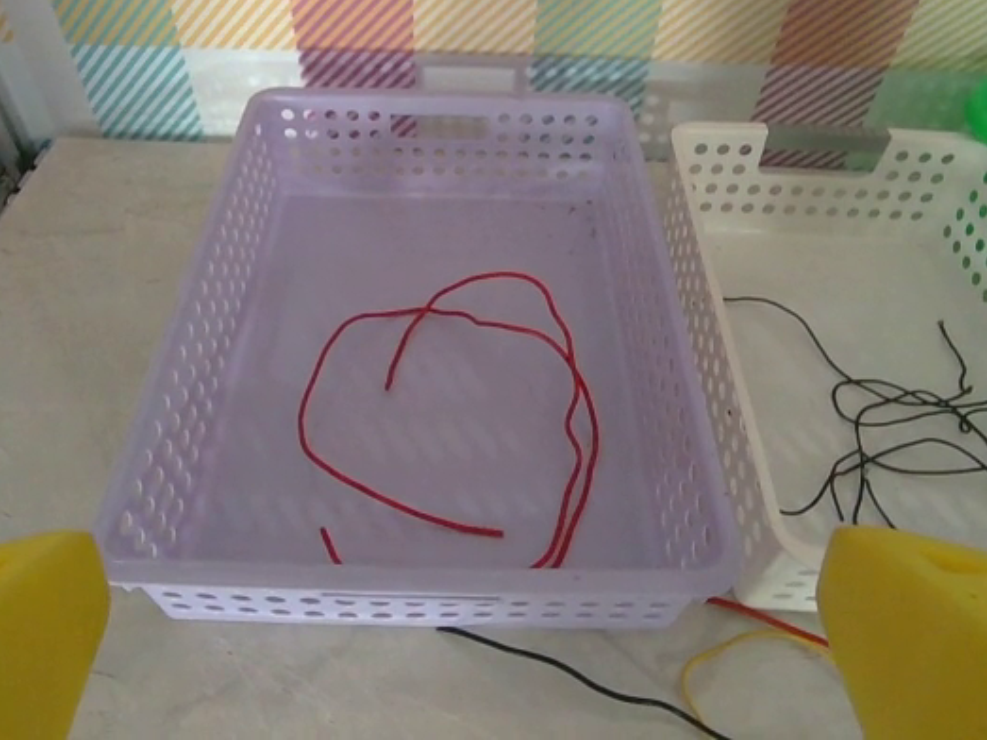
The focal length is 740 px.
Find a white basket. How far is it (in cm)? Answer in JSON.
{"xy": [916, 240], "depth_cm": 51.6}
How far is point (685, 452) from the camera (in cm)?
33.5
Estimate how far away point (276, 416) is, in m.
0.42
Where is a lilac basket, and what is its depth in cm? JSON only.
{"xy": [363, 201], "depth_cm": 54.5}
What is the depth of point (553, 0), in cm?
51.7
